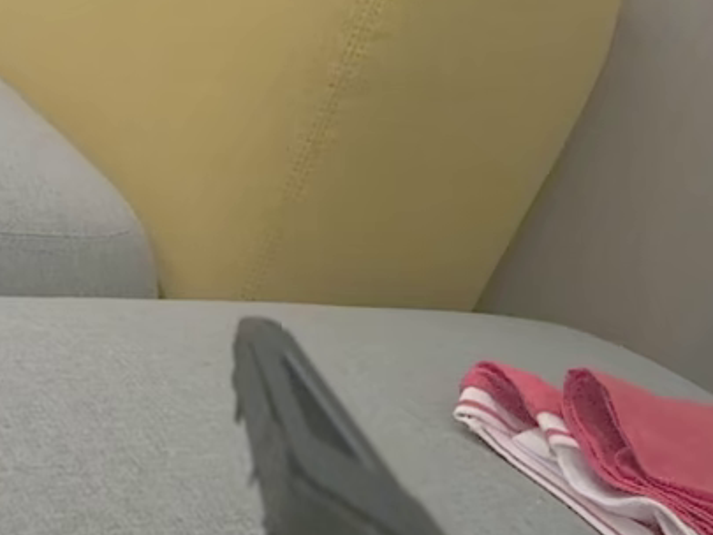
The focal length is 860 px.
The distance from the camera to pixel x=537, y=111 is 77.8 cm.
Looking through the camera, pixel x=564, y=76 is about 77.7 cm away.
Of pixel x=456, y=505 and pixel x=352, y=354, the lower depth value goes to pixel x=456, y=505.
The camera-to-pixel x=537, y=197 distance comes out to 88.3 cm.
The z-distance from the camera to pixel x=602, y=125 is 85.1 cm.
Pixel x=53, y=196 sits 60.8 cm from the camera.
